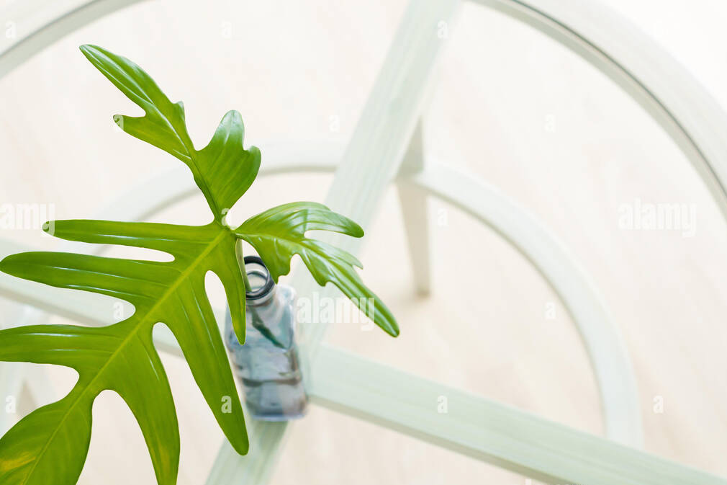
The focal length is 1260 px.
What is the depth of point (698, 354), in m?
1.824
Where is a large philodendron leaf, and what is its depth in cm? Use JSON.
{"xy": [156, 301], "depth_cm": 88.2}
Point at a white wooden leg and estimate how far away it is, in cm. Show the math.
Location: (416, 215)
Opposite edges: (418, 124), (422, 294)
Apparent size = sqrt((422 - 418)^2 + (294 - 124)^2) = 170 px
True size: about 22.2 cm
Distance from the camera = focal length * true size / apparent size = 1260 * 22.2 / 170 = 164.5 cm
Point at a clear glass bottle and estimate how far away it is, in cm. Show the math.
Location: (268, 348)
Opposite edges: (255, 256), (276, 421)
Apparent size = sqrt((276 - 255)^2 + (421 - 256)^2) = 166 px
True size: about 12.9 cm
Distance from the camera = focal length * true size / apparent size = 1260 * 12.9 / 166 = 97.9 cm
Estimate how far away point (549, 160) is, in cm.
196.6
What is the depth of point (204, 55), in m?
2.101
